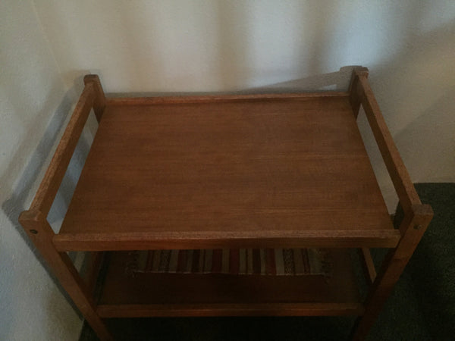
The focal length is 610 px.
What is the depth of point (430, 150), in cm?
158.0
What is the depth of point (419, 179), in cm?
169.2
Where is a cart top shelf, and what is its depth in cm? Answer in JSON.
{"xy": [227, 177], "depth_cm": 123.2}
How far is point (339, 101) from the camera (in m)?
1.39
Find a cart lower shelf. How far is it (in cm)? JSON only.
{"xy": [227, 292], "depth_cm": 137.2}
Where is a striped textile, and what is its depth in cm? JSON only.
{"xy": [231, 261], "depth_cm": 144.6}
